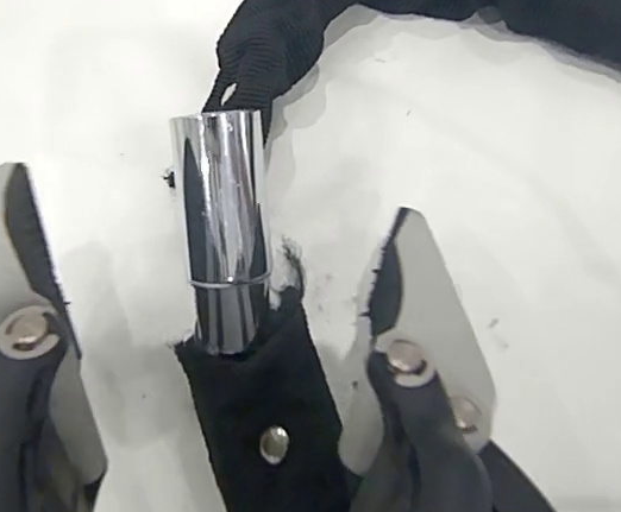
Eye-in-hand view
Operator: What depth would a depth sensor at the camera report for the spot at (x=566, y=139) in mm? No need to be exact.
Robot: I'd say 151 mm.
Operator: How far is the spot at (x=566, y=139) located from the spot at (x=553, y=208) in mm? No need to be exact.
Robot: Looks like 19 mm.
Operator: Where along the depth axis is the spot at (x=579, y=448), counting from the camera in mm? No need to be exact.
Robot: Depth: 132 mm.
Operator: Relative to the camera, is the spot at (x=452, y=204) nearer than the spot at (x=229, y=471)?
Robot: No.
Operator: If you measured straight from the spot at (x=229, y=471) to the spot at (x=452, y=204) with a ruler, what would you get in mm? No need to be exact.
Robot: About 81 mm apart.
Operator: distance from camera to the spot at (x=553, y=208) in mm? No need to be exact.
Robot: I'd say 146 mm.
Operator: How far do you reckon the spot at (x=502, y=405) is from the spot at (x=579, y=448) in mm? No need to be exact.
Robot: Around 17 mm, point to point.
